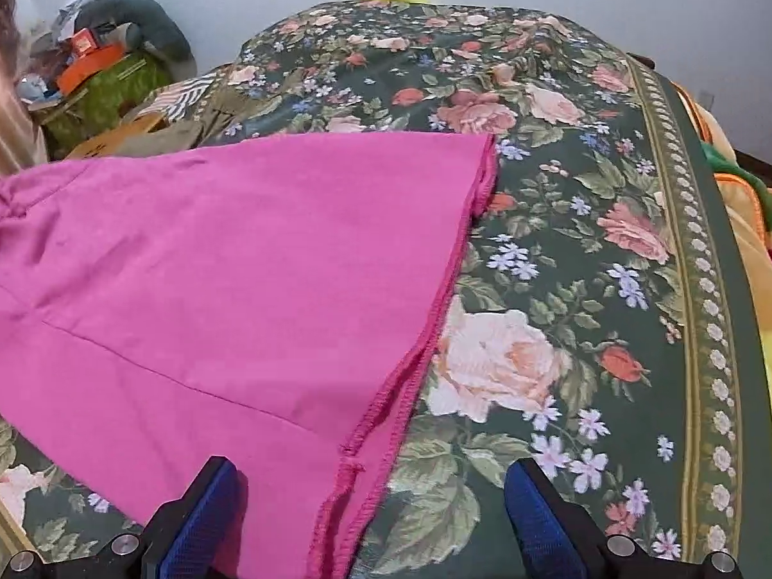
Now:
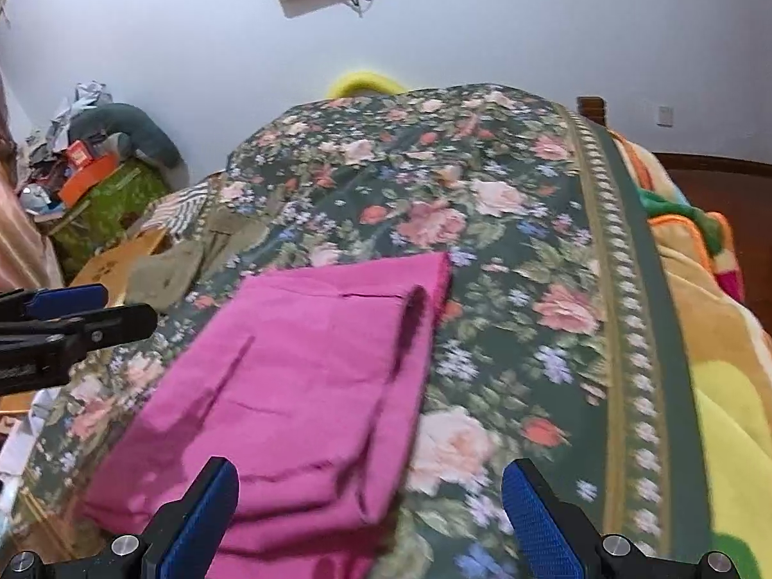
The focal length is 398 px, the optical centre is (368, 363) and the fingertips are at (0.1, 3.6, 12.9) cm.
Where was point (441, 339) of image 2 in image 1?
[489, 231]
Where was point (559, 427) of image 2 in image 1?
[638, 361]
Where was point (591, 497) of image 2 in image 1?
[668, 456]
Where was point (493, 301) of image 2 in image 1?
[552, 203]
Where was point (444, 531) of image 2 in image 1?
[498, 481]
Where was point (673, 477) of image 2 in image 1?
[744, 452]
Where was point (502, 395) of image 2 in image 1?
[572, 308]
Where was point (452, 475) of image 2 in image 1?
[512, 401]
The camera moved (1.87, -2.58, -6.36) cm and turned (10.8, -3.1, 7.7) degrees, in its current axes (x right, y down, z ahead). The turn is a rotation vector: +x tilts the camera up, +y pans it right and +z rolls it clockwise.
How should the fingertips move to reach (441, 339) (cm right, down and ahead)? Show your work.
In image 1: (489, 231)
Lens distortion: too large to triangulate
Estimated depth ~ 27.5 cm
Right of the camera = (x - centre x) * depth / focal length = (441 - 368) * 27.5 / 398 = 5.0 cm
Down from the camera = (y - centre y) * depth / focal length = (339 - 363) * 27.5 / 398 = -1.7 cm
From the fingertips = (right, down, depth) - fingertips = (5.0, -1.7, 27.5) - (0.1, 3.6, 12.9) = (4.9, -5.3, 14.6) cm
Between the fingers? no
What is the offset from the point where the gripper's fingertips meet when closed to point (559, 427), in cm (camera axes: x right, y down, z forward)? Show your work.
In image 1: (638, 361)
Lens distortion: too large to triangulate
Estimated depth ~ 19.8 cm
Right of the camera ~ 10.5 cm
Down from the camera ~ 3.5 cm
From the fingertips = (right, down, depth) - fingertips = (10.5, 3.5, 19.8) - (0.1, 3.6, 12.9) = (10.4, -0.1, 6.9) cm
Between the fingers? no
